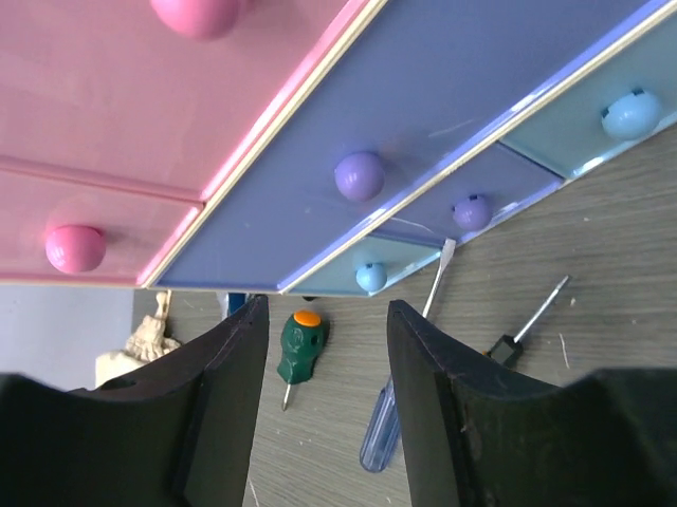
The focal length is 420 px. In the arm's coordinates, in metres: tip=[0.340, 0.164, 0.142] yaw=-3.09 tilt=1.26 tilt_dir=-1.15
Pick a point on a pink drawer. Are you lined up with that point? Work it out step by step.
Pink drawer: at (119, 100)
Spot straight below the gripper: (501, 322)
Offset right in the image ≈ 0.004 m
Offset up in the image ≈ 0.049 m
Image right, in the arm's axes = (cos(yaw), sin(yaw)) = (cos(-3.09), sin(-3.09)) = (-0.999, -0.052)
Image up, in the arm's axes = (-sin(yaw), cos(yaw)) = (0.052, -0.999)
Move = offset right * image right + offset up * image up = 0.004 * (-0.999, -0.052) + 0.049 * (0.052, -0.999) = (-0.001, -0.049) m
Target = tip + move = (0.340, 0.164) + (-0.001, -0.049) = (0.339, 0.115) m
Distance to move = sqrt((-0.001)^2 + (-0.049)^2) = 0.049 m
Lined up (within 0.02 m)? 0.049 >= 0.02, so no
